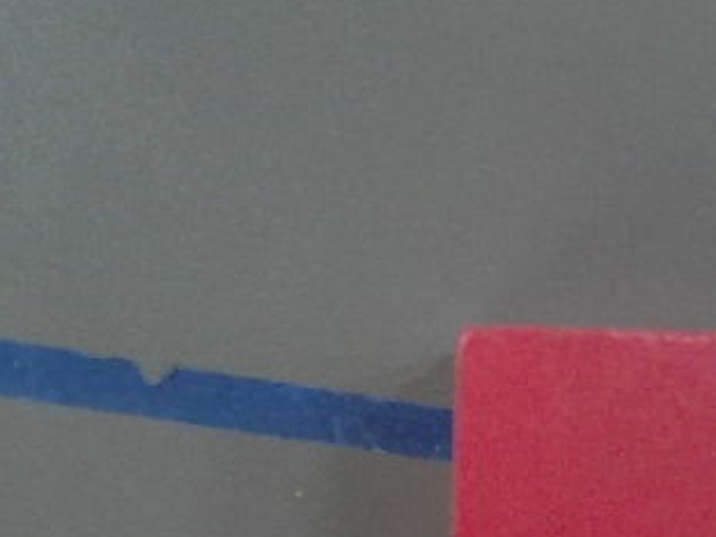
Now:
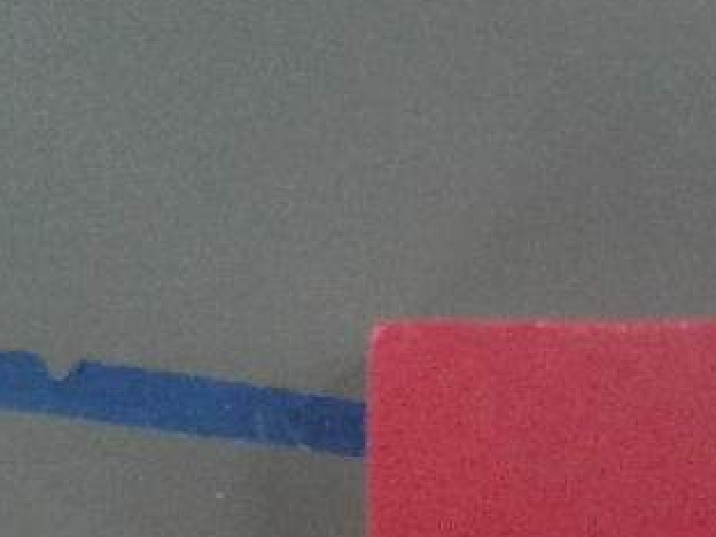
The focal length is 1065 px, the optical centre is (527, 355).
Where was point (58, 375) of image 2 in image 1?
[152, 380]
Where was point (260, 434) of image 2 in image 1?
[337, 437]
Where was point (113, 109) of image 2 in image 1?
[204, 133]
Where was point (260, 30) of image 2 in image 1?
[340, 61]
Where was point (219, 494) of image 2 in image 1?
[298, 492]
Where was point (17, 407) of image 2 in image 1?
[113, 409]
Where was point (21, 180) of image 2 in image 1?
[120, 199]
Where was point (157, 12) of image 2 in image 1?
[245, 44]
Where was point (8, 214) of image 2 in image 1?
[107, 230]
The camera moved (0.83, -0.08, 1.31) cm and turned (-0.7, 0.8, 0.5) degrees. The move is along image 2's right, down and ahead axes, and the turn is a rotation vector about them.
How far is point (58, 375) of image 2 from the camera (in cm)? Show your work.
Same point in image 1: (152, 380)
Lens distortion: small
With the camera's turn undone = (152, 380) rotated by (0.7, -0.8, -0.5) degrees = (135, 370)
Shift in x = 135 - 58 = 77 px
Pixels from centre = 135 - 527 = -392 px
Depth = (focal length * move right - pixels from centre * move ahead) / shift = (1065 * 0.83 - (-392) * 1.31) / 77 = (883.95 - (-513.52)) / 77 = 1397.47 / 77 = 18.1 cm
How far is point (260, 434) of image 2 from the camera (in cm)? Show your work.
Same point in image 1: (337, 437)
Lens distortion: small
With the camera's turn undone = (337, 437) rotated by (0.7, -0.8, -0.5) degrees = (322, 426)
Shift in x = 322 - 260 = 62 px
Pixels from centre = 322 - 527 = -205 px
Depth = (focal length * move right - pixels from centre * move ahead) / shift = (1065 * 0.83 - (-205) * 1.31) / 62 = (883.95 - (-268.55)) / 62 = 1152.5 / 62 = 18.6 cm
